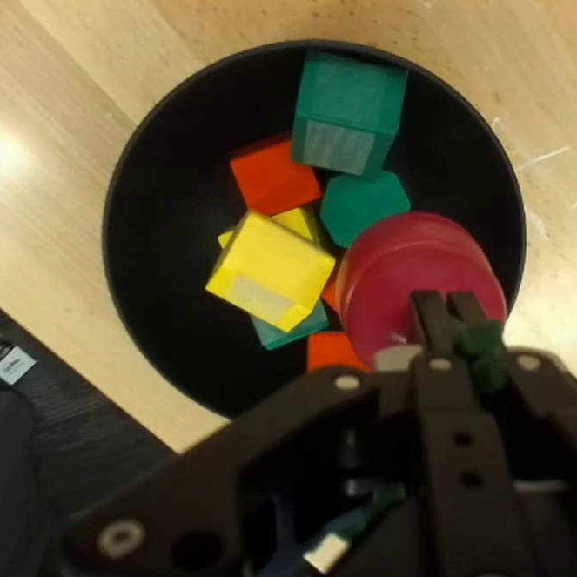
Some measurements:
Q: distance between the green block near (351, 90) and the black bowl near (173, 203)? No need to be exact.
About 9 cm.

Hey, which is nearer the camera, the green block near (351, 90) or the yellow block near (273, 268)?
The green block is closer.

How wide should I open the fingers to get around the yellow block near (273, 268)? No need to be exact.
Maybe 5 cm.

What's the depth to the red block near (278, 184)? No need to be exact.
Roughly 27 cm.

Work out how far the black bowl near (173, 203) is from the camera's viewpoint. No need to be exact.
Close to 27 cm.

